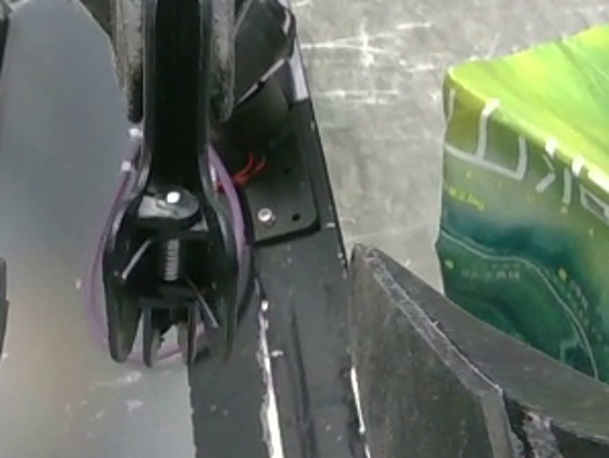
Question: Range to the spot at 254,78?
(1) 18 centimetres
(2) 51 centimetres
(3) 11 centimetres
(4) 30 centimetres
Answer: (2) 51 centimetres

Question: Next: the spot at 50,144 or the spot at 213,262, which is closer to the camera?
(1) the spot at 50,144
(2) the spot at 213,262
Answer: (2) the spot at 213,262

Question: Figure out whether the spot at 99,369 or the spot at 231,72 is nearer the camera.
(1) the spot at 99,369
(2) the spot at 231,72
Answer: (2) the spot at 231,72

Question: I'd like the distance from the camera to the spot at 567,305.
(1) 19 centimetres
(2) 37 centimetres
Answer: (2) 37 centimetres

